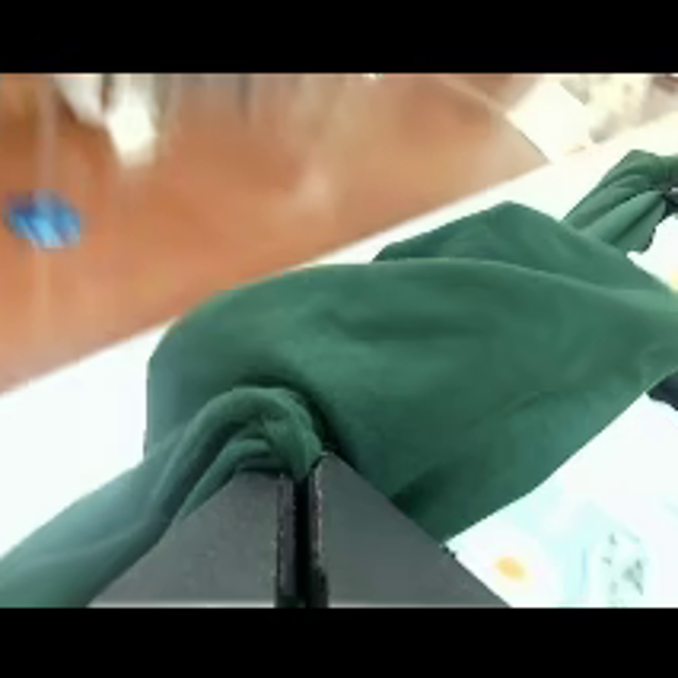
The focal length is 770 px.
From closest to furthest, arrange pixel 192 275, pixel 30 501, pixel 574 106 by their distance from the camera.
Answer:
1. pixel 30 501
2. pixel 192 275
3. pixel 574 106

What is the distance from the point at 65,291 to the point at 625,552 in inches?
28.18

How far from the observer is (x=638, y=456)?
1064 millimetres

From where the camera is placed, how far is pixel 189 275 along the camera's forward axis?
0.937 meters

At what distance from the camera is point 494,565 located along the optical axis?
824mm

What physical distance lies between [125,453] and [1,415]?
13.4cm

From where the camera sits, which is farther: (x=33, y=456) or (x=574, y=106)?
(x=574, y=106)

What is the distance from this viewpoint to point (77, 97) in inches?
36.89

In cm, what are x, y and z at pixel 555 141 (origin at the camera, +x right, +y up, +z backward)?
(38.2, 34.9, -137.3)

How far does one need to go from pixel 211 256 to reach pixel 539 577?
54.0 cm

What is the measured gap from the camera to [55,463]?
30.13 inches

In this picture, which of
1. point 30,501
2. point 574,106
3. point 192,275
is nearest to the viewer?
point 30,501

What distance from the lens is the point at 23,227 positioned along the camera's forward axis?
88.8cm

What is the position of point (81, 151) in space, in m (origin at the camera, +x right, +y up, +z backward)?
(-0.329, 0.240, -0.969)

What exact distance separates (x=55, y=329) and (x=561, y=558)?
61.9 centimetres

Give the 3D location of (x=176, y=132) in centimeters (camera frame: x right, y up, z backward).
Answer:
(-22.4, 28.6, -105.4)

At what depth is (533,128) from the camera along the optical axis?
1.364 metres

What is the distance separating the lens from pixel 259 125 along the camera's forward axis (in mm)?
1128

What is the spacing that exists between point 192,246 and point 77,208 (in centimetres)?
14.5

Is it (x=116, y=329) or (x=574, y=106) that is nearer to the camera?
(x=116, y=329)

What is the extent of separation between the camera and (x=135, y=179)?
98.4 centimetres

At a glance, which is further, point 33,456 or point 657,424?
point 657,424

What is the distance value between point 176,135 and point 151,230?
0.578 feet
